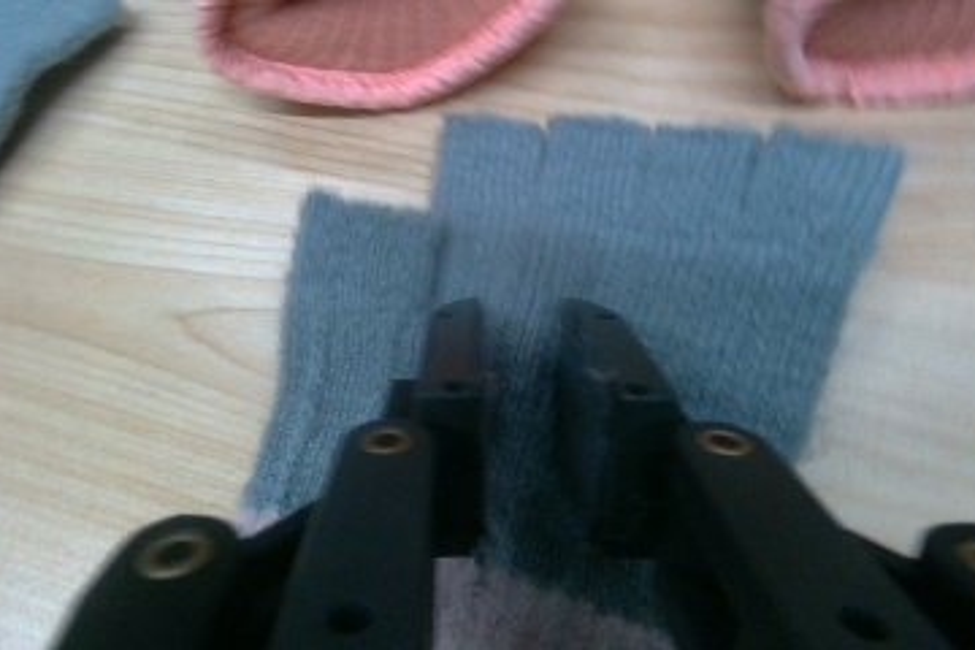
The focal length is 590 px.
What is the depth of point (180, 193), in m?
0.151
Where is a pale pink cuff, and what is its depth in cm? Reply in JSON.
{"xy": [337, 52], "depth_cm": 15.0}
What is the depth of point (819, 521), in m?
0.055
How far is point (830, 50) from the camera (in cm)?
13.0
